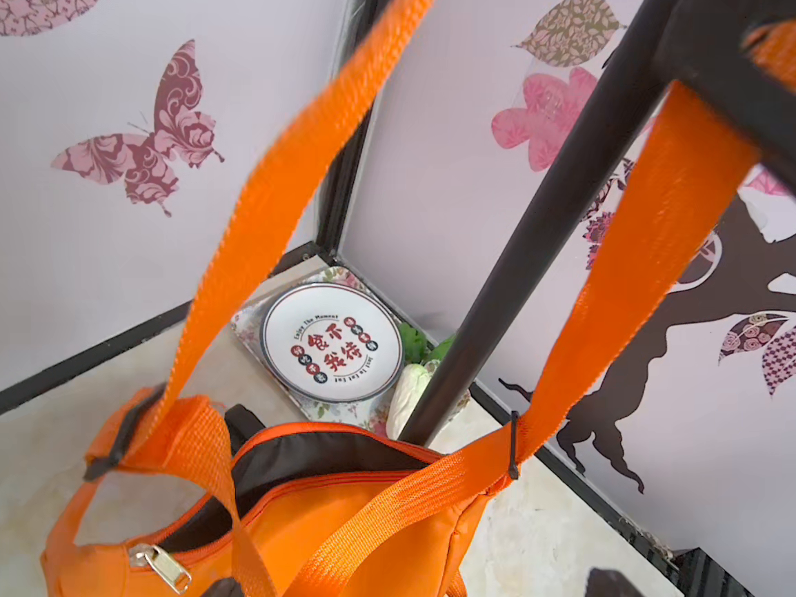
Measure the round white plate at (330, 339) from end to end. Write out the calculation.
Real span: about 20.1 cm
Edges: (261, 343), (401, 343)
Span in the image = 401 - 261 = 140 px
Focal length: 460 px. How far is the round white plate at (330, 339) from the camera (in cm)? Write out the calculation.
Depth = focal length * real span / span in the image = 460 * 20.1 / 140 = 66.0 cm
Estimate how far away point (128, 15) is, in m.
0.40
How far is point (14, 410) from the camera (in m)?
0.48
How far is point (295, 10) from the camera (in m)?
0.53
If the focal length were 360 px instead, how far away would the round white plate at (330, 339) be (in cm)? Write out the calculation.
Depth = focal length * real span / span in the image = 360 * 20.1 / 140 = 51.7 cm
